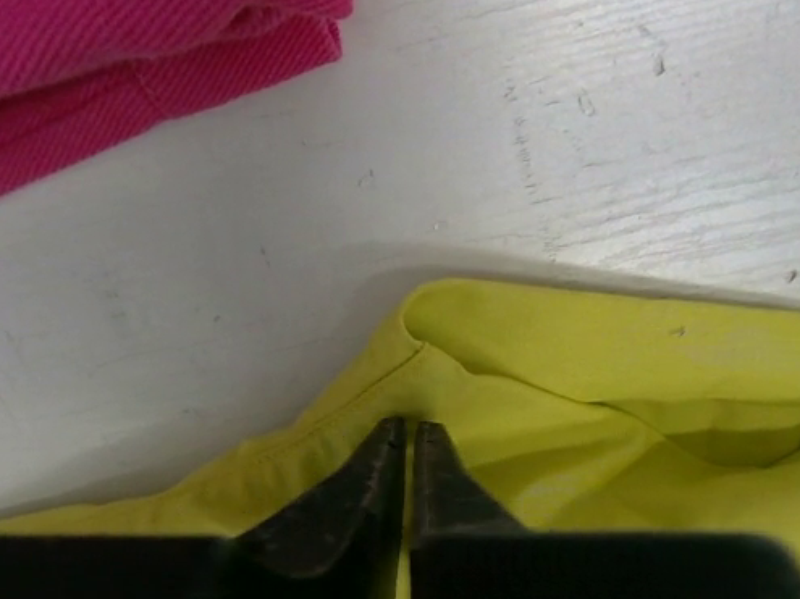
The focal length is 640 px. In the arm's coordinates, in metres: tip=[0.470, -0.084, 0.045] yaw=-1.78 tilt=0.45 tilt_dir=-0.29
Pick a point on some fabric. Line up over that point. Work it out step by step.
Fabric: pixel (463, 351)
Going straight down, the gripper lands at: (410, 435)
Offset right in the image ~ 0.012 m
Offset up in the image ~ 0.015 m
Image right, in the arm's axes = (cos(yaw), sin(yaw)) = (cos(-1.78), sin(-1.78)) = (-0.208, -0.978)
Image up, in the arm's axes = (-sin(yaw), cos(yaw)) = (0.978, -0.208)
Move = offset right * image right + offset up * image up = 0.012 * (-0.208, -0.978) + 0.015 * (0.978, -0.208) = (0.012, -0.015) m
Goal = tip + move = (0.470, -0.084) + (0.012, -0.015) = (0.482, -0.099) m
Distance to move = sqrt(0.012**2 + (-0.015)**2) = 0.019 m
Already lined up (within 0.02 m)? 0.019 < 0.02, so yes
